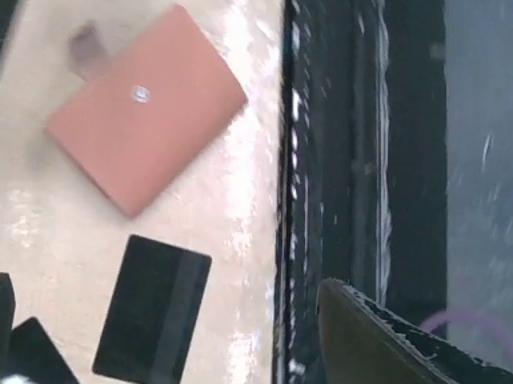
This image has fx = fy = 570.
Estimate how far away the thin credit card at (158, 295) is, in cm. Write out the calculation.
Actual size ≈ 8.5 cm
Edges: (134, 383), (172, 245)
Apparent size = √((172 - 134)² + (383 - 245)²) = 143 px
Depth = focal length × actual size / apparent size = 570 × 8.5 / 143 = 33.9 cm
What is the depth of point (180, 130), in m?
0.333
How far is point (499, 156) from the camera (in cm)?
40.0
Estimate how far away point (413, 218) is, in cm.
38.1
